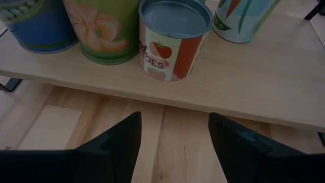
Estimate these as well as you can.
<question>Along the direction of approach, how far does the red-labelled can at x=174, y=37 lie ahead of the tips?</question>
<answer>1.6 in</answer>
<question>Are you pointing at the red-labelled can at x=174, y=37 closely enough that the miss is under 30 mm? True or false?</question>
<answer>false</answer>
